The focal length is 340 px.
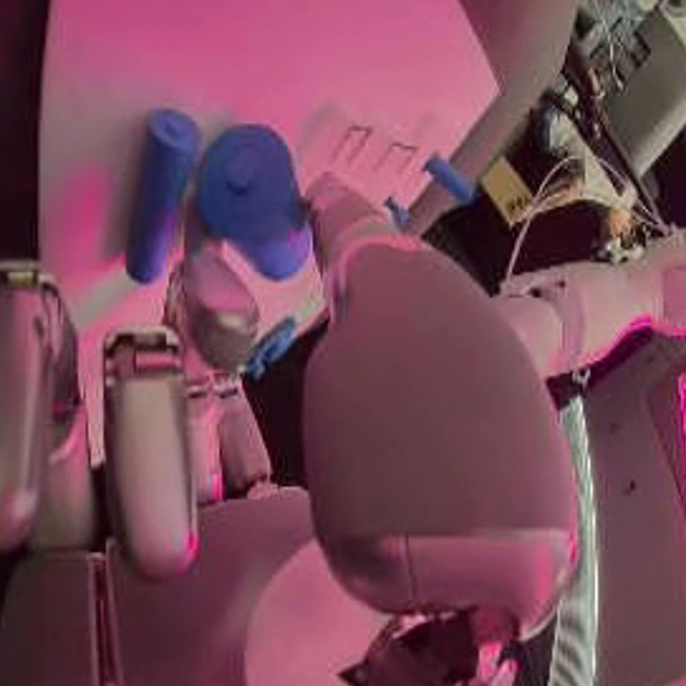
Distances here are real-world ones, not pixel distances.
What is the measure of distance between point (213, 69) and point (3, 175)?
6.2 centimetres

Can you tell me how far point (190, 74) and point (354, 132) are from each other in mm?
79

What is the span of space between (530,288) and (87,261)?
0.465 m

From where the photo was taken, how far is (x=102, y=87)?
56 mm

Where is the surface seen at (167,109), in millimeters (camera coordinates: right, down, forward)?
(-45, -49, 72)

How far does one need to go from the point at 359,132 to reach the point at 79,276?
123mm

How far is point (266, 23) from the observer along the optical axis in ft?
0.255

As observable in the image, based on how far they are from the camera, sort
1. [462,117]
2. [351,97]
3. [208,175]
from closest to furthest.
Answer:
[208,175] → [351,97] → [462,117]

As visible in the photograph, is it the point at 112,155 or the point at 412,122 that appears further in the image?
the point at 412,122

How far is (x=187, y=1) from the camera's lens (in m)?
0.057

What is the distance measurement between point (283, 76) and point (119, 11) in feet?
0.201

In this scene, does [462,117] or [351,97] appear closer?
[351,97]

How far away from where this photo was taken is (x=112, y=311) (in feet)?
0.404

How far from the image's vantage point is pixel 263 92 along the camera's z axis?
98mm

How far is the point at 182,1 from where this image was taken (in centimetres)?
5.6

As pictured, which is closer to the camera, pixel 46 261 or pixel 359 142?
pixel 46 261

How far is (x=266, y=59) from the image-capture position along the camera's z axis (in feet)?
0.289

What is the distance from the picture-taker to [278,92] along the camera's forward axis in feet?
0.340

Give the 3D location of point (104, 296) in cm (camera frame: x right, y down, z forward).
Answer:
(-9.5, -1.3, 11.3)

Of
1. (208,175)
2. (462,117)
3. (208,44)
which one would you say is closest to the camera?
(208,44)

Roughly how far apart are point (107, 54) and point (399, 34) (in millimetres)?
121

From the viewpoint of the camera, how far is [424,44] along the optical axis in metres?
0.144

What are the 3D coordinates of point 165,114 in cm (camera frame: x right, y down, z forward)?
(-4.5, -4.7, 7.1)
